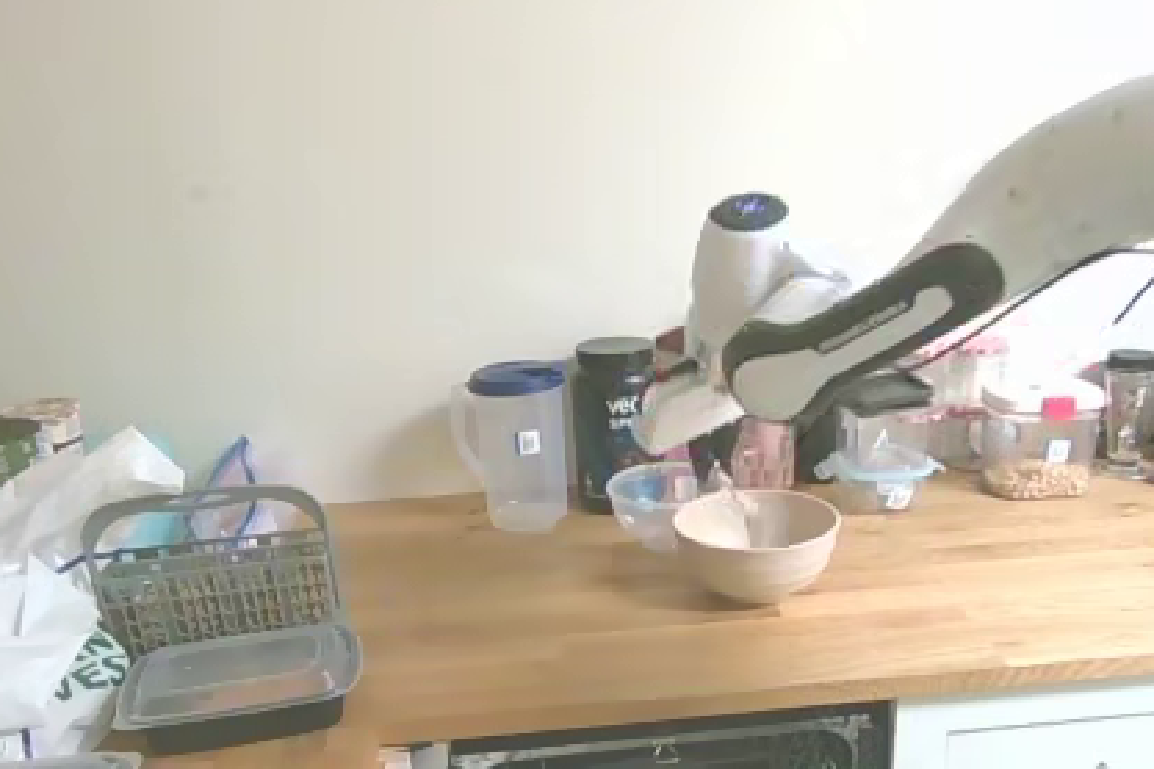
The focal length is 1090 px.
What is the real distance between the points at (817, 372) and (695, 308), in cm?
17.7
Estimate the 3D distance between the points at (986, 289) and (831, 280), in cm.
16.9
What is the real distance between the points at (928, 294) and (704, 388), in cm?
29.4
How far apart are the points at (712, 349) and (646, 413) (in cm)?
9.1
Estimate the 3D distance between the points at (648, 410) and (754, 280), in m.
0.17
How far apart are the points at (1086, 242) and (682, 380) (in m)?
0.39
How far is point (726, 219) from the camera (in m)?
0.93
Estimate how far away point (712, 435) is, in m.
1.14
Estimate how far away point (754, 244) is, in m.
0.92
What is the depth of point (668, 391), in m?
1.04
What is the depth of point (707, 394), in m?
1.06
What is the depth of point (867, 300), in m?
0.83
